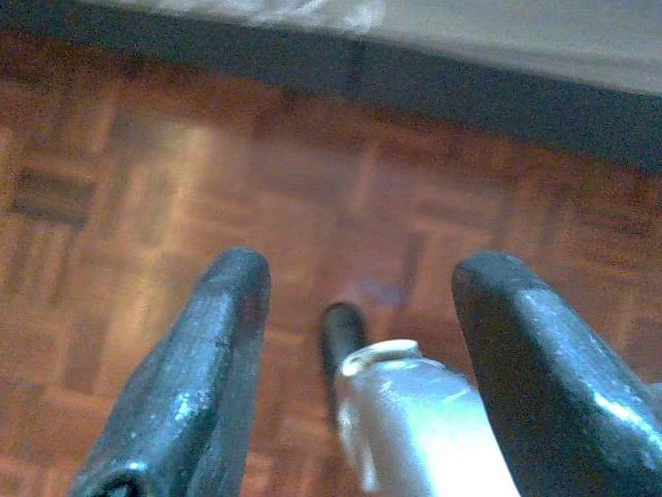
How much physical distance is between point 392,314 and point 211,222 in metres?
0.310

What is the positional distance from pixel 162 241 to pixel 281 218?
0.608 ft

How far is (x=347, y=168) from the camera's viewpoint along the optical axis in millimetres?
644

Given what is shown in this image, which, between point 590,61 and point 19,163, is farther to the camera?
point 19,163

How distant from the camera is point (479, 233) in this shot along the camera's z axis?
64.1cm

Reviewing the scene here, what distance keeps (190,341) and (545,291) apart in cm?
6.1

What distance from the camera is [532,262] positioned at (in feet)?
2.108

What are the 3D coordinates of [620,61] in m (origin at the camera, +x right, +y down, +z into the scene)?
(0.267, -0.168, 0.376)

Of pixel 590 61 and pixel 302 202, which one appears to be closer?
pixel 590 61

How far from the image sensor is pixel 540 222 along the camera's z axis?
643 mm

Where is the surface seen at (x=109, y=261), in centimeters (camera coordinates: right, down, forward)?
(-33.6, 2.3, 64.3)

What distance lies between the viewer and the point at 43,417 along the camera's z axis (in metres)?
0.638

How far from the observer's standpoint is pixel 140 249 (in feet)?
2.108

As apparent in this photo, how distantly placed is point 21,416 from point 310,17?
2.298 feet

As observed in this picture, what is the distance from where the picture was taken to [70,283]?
64.2 centimetres

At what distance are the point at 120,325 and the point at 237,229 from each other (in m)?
0.231

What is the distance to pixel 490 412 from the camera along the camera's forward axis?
8.6cm

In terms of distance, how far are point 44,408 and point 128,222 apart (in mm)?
312

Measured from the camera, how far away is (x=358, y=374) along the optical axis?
320 millimetres

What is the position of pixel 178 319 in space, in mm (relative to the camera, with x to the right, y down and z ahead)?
(-25, 12, 69)

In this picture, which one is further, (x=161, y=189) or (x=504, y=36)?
(x=161, y=189)
